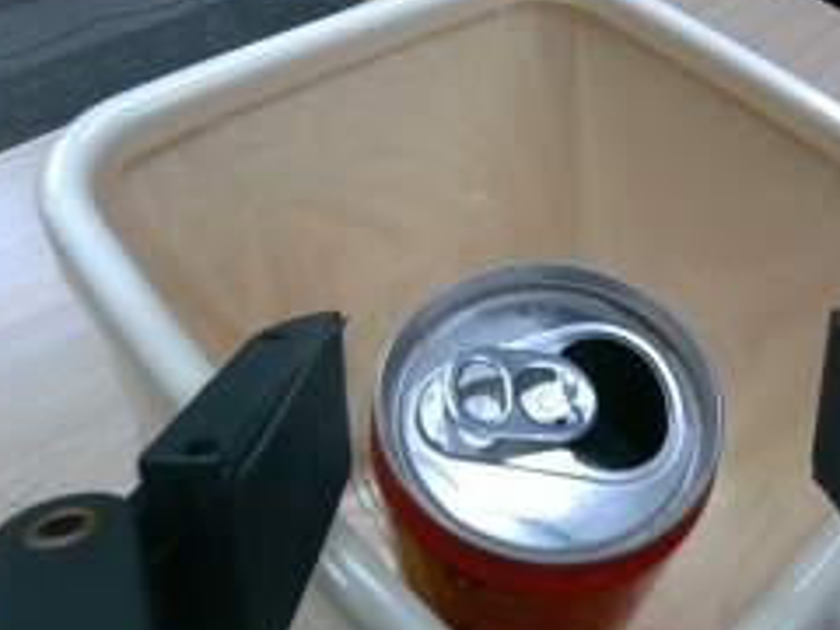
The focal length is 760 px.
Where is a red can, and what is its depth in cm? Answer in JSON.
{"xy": [547, 393], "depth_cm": 11.9}
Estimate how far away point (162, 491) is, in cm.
6.5
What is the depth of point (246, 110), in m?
0.17
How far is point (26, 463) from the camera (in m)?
0.26
